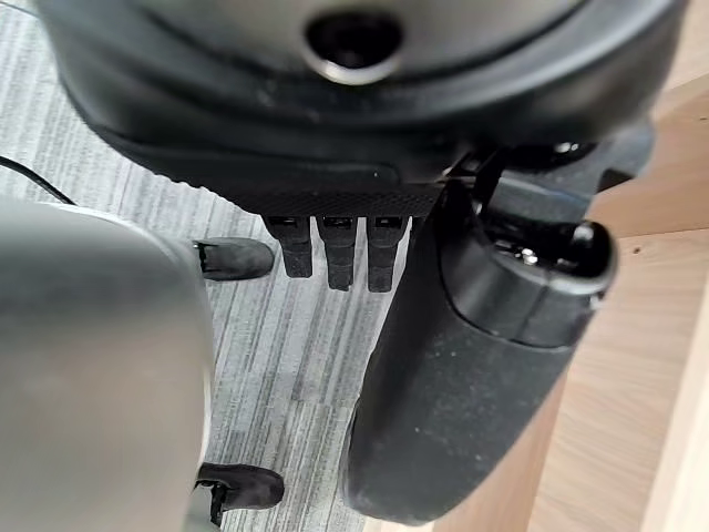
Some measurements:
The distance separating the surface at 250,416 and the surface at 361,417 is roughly 58.4 cm.
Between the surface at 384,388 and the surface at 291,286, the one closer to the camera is the surface at 384,388.
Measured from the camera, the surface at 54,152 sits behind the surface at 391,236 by 37.5 cm.
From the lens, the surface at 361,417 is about 7.9 cm away.
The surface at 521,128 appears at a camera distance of 4.9 cm.
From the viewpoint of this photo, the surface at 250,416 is 58.7 cm away.
